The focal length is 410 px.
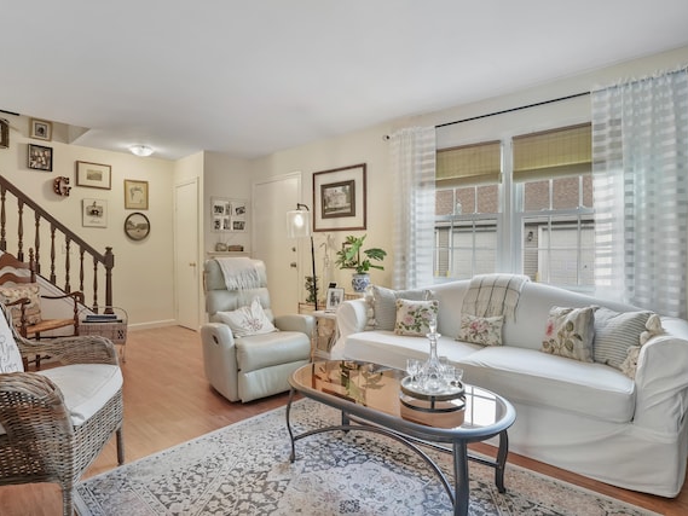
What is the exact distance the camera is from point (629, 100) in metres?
2.75

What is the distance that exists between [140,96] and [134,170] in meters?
2.47

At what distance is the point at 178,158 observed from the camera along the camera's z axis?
5790mm

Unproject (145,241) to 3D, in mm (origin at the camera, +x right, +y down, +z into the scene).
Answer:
(-2767, -236, 5716)

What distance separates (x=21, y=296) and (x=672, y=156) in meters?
5.12

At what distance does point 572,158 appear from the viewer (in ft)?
10.0

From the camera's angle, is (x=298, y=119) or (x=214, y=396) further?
(x=298, y=119)

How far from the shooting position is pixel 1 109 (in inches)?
148

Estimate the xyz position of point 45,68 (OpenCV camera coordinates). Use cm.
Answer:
(-212, -135, 291)

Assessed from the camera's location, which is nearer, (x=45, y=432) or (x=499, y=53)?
(x=45, y=432)

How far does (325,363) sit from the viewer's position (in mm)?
2490

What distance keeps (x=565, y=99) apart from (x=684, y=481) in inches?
99.3

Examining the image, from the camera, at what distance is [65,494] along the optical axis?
1.57m

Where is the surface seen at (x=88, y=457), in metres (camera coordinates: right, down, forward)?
(-1.08, 0.84, 1.73)

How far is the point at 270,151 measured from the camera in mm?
5377

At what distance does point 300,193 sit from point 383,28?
2841 mm

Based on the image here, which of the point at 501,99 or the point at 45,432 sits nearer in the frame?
the point at 45,432

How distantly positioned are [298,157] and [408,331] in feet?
9.51

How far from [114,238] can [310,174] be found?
9.15 ft

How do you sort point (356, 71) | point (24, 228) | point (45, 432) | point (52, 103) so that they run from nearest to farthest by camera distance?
1. point (45, 432)
2. point (356, 71)
3. point (52, 103)
4. point (24, 228)

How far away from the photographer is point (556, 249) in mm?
3212

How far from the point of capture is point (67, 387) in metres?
1.82

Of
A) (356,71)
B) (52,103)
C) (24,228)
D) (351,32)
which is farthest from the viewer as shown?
(24,228)
